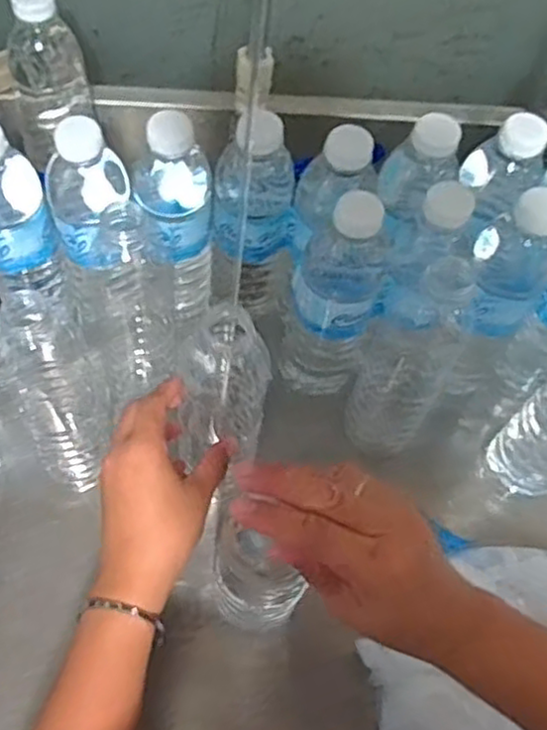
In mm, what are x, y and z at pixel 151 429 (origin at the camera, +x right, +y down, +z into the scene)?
(-77, 42, 432)

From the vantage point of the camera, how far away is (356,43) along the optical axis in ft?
2.379

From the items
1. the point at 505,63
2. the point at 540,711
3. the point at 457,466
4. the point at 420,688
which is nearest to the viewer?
the point at 540,711

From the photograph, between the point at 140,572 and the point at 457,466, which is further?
the point at 457,466

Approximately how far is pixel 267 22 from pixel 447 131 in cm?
28.1

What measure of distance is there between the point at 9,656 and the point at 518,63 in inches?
27.62

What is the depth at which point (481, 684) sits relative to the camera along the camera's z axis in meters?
0.362

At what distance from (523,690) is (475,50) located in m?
0.597

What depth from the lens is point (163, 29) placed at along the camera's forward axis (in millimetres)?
710

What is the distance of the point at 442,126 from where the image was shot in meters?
0.509

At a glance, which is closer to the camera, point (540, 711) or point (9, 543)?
point (540, 711)

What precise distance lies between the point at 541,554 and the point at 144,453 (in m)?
0.327

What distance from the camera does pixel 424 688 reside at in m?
0.438

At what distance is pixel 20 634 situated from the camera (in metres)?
0.508

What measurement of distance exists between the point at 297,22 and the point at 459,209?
1.098 ft

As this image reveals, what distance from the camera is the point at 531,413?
52.4cm

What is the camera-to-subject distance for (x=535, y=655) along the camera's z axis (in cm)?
35.4

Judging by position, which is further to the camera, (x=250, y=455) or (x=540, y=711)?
(x=250, y=455)

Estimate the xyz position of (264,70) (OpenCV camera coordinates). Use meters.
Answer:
(-0.009, -0.210, 0.541)

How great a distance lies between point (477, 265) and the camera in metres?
0.519

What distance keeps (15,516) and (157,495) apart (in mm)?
190

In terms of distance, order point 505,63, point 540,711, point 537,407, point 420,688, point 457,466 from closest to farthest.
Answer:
point 540,711 < point 420,688 < point 537,407 < point 457,466 < point 505,63

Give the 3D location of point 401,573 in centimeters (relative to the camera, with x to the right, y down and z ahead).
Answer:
(6.4, 10.6, 34.6)
